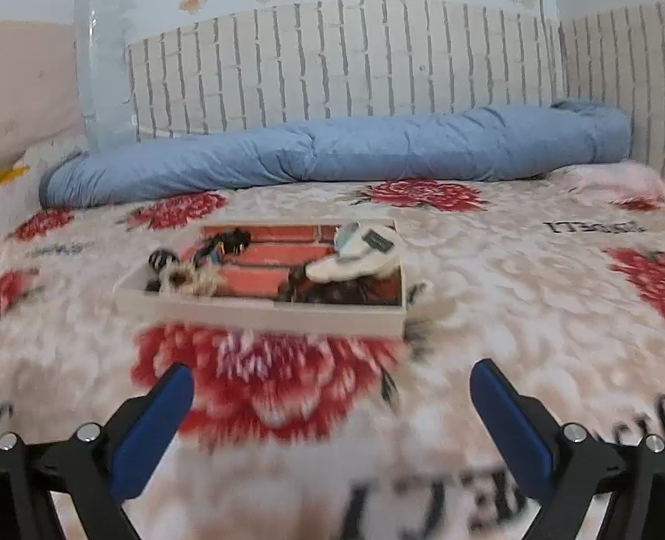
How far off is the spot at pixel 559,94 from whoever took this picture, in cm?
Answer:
104.9 cm.
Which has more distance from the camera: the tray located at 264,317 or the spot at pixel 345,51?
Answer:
The spot at pixel 345,51.
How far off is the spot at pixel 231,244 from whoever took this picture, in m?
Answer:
0.482 m.
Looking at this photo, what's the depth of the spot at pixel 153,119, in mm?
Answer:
1167 mm.
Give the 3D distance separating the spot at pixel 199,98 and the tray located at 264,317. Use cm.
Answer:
118.7 cm.
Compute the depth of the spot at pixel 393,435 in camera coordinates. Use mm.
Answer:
213 mm.
